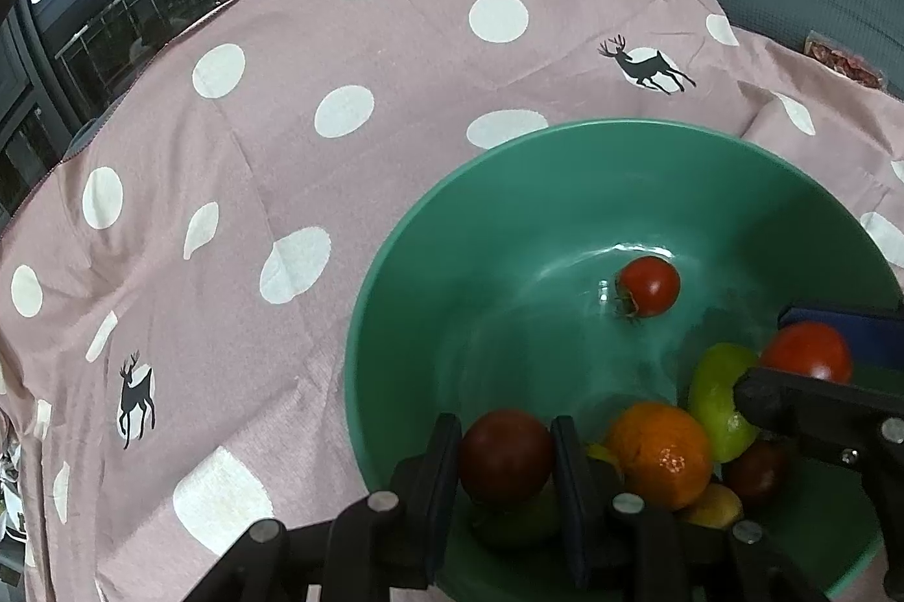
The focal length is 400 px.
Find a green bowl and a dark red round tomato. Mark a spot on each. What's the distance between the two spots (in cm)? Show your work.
Green bowl: pixel (484, 303), depth ≈ 19.0 cm
Dark red round tomato: pixel (506, 455), depth ≈ 10.3 cm
Offset across the image ≈ 4.7 cm
Depth offset = 19.0 - 10.3 = 8.7 cm
Distance = √(offset across the image² + depth offset²) = √(4.7² + 8.7²) = 9.9 cm
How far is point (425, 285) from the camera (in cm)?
16.0
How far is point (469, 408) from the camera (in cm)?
17.3
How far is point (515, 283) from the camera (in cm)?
19.8
